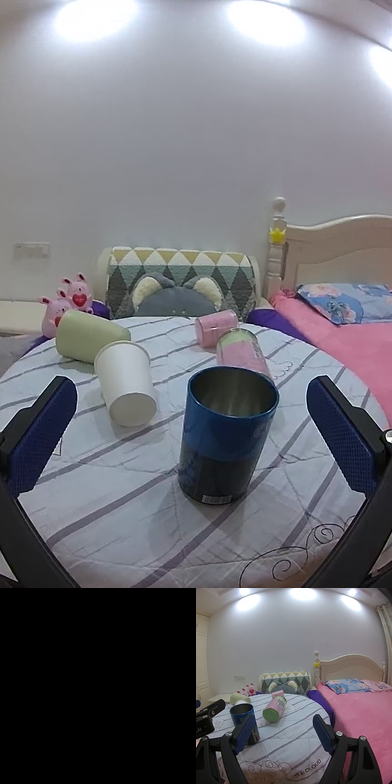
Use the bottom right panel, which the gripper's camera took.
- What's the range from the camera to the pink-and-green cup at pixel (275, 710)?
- About 1.0 ft.
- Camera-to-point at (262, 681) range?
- The point at (262, 681) sits about 4.2 ft away.
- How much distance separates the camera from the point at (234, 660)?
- I'd estimate 4.4 ft.
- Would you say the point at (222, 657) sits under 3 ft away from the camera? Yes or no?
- no
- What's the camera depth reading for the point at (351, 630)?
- Its depth is about 3.9 ft.
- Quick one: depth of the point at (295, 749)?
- It's 0.7 ft away.
